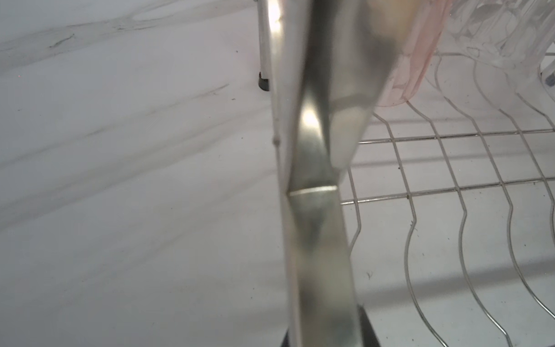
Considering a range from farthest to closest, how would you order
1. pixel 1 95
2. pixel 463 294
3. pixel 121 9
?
pixel 121 9, pixel 1 95, pixel 463 294

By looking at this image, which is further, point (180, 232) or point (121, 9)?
point (121, 9)

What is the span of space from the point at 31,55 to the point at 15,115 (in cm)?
5.4

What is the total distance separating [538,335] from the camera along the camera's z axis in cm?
18.4

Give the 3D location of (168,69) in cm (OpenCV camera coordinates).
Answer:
(-8.8, -8.2, 27.1)

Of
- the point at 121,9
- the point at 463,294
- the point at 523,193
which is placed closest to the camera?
the point at 463,294

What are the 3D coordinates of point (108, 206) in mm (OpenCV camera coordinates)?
(-105, 19, 220)

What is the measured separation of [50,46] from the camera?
27.6cm

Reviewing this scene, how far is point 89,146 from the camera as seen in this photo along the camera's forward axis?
23.8 centimetres

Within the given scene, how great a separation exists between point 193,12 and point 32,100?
0.470 feet

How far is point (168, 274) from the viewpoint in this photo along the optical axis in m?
0.204

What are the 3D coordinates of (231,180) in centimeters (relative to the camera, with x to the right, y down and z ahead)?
(-3.1, 0.4, 23.0)

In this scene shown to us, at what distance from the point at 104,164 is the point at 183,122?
5.7 cm

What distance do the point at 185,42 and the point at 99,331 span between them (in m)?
0.212

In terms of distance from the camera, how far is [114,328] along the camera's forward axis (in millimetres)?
192

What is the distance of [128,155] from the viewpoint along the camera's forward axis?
236 millimetres

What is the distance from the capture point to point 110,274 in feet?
0.669

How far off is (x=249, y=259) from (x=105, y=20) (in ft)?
0.778

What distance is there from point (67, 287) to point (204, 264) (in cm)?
7.2

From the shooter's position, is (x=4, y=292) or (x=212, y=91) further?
(x=212, y=91)

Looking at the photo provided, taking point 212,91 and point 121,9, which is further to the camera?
point 121,9

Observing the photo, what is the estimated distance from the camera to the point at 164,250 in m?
0.210

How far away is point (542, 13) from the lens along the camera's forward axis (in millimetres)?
151
